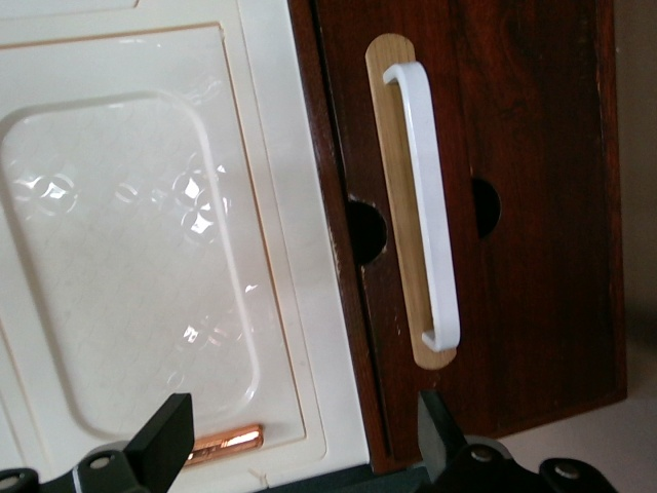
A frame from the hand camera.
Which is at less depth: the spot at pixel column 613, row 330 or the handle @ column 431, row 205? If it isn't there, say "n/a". Weighing the spot at pixel column 613, row 330 against the handle @ column 431, row 205 for camera distance, the nearer is the handle @ column 431, row 205.
